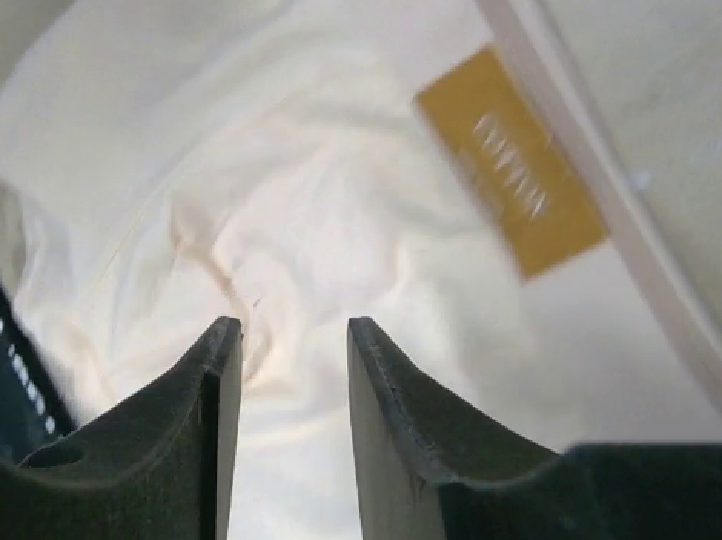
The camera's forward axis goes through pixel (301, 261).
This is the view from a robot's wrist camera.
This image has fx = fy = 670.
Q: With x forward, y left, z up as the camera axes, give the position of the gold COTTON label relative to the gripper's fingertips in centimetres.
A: (2.4, -5.3, 4.6)
